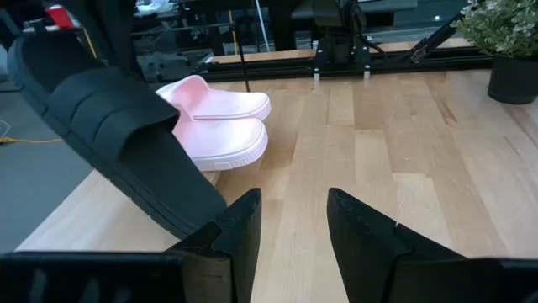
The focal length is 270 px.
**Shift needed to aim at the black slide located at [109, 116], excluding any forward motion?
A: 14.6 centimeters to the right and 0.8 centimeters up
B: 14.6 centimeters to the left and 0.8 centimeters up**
B

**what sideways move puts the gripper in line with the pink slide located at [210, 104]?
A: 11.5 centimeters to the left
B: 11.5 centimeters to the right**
A

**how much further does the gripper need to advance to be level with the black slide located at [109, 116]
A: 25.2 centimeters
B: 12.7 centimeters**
B

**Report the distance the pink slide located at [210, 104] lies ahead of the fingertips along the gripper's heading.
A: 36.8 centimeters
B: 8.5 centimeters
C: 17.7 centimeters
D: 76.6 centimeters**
A

